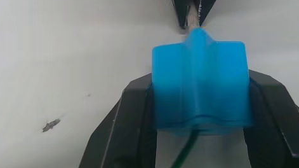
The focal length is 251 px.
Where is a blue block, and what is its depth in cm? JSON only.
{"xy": [201, 76], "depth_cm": 7.7}
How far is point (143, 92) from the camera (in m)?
0.073
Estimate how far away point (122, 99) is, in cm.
7.1
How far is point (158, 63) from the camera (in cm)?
8.3
